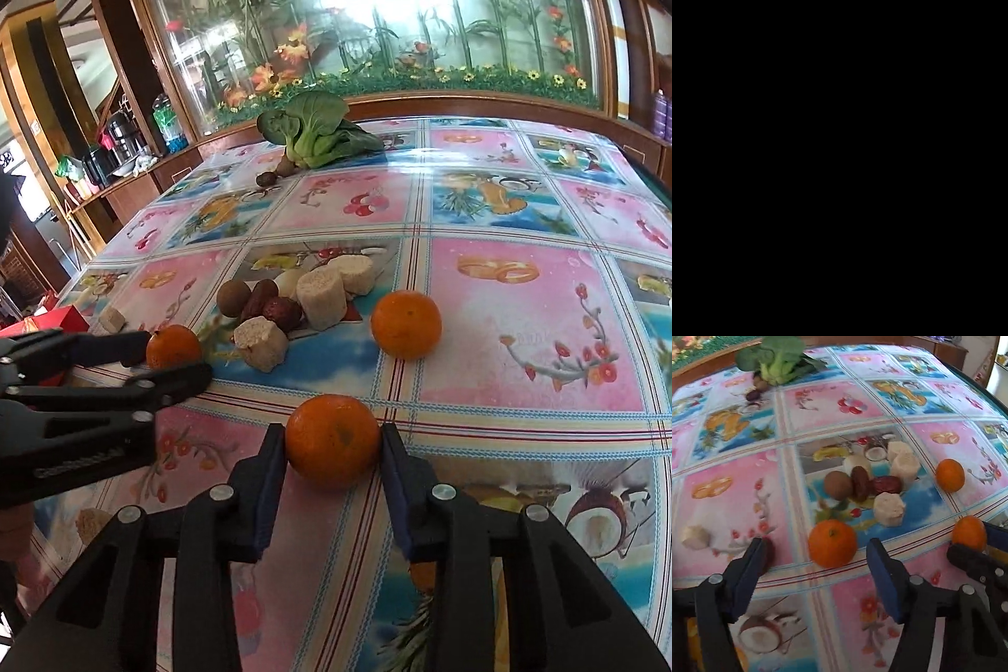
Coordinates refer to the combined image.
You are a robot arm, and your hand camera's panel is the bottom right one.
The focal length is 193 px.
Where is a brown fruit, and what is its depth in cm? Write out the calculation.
Location: (838, 485)
Endpoints: (837, 470), (837, 501)
Apparent span = 501 - 470 = 31 px
Physical span ~ 2.4 cm
Depth = focal length * physical span / apparent span = 193 * 2.4 / 31 = 14.9 cm
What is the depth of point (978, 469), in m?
0.164
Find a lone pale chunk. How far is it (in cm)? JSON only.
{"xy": [696, 536], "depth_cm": 13.0}
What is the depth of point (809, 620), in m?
0.108
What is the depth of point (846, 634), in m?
0.100
